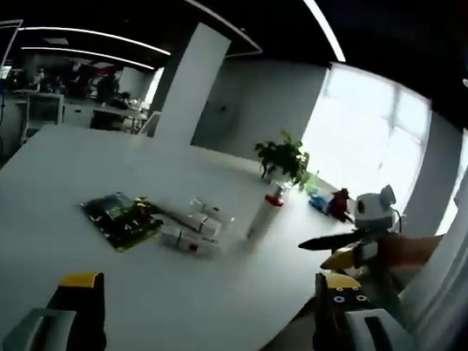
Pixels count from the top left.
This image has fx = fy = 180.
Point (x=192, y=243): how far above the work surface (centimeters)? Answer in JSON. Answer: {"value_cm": 2.2}
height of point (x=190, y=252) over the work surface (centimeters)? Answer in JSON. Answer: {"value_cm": 0.0}
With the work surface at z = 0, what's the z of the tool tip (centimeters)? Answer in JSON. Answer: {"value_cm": 14.4}
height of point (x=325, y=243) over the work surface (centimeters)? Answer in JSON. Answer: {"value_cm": 12.1}
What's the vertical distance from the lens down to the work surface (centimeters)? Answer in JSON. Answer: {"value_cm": 23.3}
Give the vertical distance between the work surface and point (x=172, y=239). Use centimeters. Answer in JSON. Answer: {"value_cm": 1.7}
